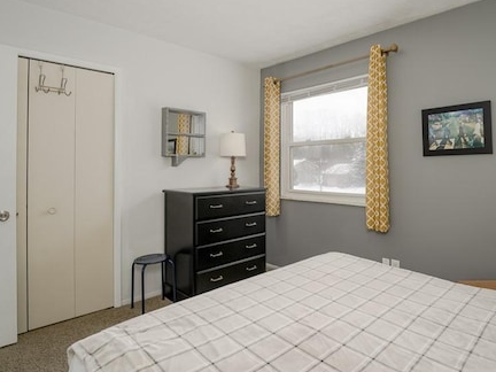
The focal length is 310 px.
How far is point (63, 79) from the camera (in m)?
2.54
